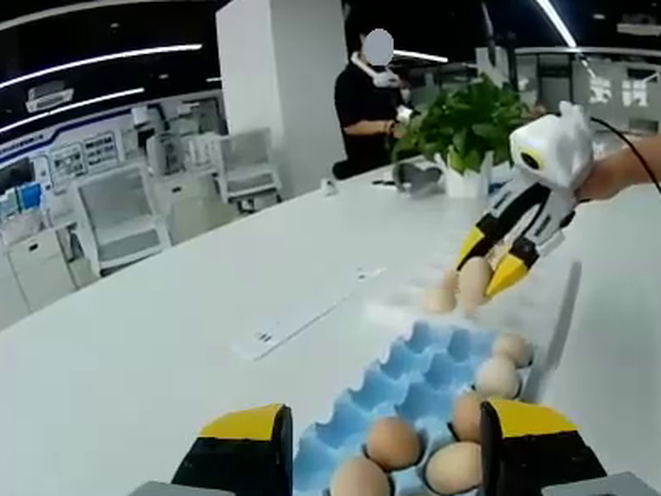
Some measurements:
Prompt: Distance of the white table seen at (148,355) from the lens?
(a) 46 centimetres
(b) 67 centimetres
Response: a

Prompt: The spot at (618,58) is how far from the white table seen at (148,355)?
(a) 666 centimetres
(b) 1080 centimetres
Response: a

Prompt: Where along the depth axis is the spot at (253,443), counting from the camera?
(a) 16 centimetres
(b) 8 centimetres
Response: b

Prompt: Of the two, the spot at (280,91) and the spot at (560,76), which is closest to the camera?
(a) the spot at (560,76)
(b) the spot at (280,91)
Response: b

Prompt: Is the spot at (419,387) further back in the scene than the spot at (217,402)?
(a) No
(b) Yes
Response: a

